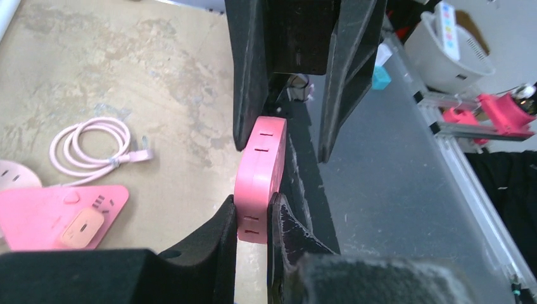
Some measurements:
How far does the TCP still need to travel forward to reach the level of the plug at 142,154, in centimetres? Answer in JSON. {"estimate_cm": 19.3}
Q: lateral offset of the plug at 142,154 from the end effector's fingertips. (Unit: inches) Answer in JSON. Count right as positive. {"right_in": -7.4}
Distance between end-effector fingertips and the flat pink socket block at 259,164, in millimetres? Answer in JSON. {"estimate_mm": 27}
